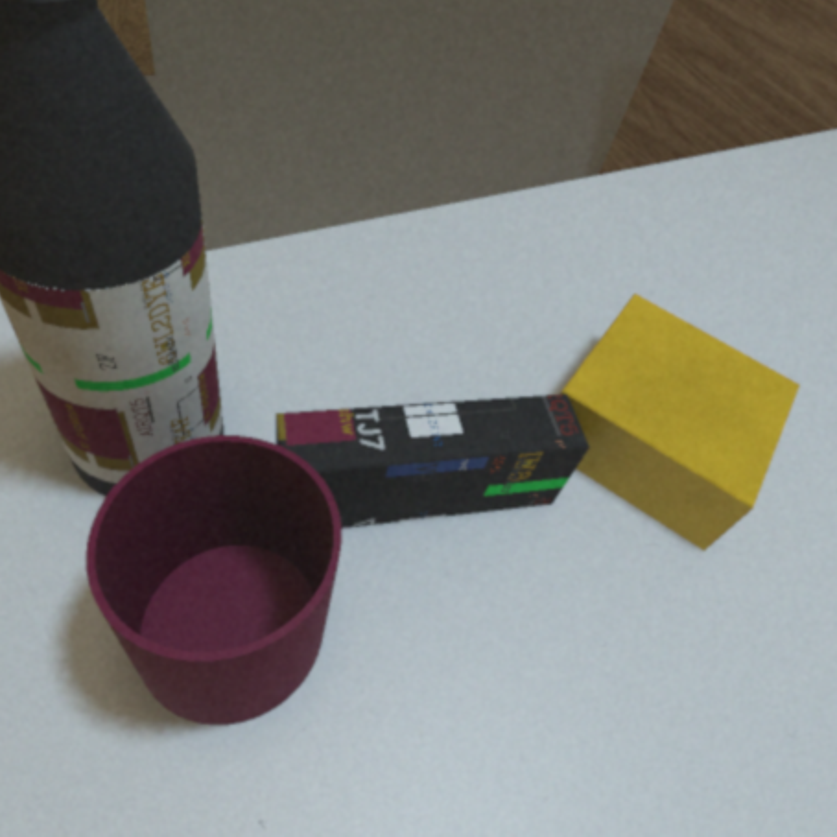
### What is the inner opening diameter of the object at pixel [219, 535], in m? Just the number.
0.07

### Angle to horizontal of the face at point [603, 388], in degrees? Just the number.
0

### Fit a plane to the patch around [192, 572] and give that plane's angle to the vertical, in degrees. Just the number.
89

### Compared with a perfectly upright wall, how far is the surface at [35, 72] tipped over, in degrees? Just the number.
25

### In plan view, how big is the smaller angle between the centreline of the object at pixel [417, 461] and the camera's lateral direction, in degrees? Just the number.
12

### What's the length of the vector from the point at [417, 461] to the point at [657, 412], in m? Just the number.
0.12

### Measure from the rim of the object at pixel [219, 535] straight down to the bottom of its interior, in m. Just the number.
0.07

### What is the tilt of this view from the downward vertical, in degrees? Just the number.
37

